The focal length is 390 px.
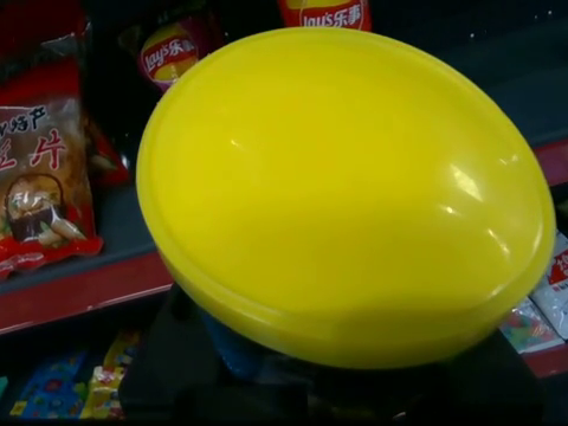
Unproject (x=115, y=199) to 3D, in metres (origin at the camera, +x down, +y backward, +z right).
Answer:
(-0.017, -0.486, -0.213)

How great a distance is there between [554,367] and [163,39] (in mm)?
775

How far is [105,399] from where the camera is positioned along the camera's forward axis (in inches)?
28.97

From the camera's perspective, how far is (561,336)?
0.627 meters

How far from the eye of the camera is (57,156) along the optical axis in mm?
433

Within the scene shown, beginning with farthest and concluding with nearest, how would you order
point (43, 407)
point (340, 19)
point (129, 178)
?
point (43, 407) > point (129, 178) > point (340, 19)

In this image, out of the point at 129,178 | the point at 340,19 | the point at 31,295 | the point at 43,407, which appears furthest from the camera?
the point at 43,407

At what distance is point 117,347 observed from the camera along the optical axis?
81.9cm

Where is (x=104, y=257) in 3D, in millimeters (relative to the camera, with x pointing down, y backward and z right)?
(45, -387, -181)

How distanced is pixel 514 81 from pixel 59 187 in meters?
0.554

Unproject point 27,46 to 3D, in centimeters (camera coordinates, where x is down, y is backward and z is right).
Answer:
(-22.0, -50.6, -33.8)

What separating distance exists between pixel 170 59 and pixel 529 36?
0.524 meters

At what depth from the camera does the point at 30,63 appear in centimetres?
49.7

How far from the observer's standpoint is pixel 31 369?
842 millimetres

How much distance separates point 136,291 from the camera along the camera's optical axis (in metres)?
0.380

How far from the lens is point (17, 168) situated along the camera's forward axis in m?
0.422

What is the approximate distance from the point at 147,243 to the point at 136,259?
0.063 feet

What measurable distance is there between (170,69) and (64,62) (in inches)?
5.64

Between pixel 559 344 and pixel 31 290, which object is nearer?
pixel 31 290

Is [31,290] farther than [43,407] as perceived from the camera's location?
No

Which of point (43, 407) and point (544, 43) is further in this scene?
point (43, 407)

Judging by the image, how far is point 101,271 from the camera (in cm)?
38.2

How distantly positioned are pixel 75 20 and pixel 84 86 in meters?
0.092
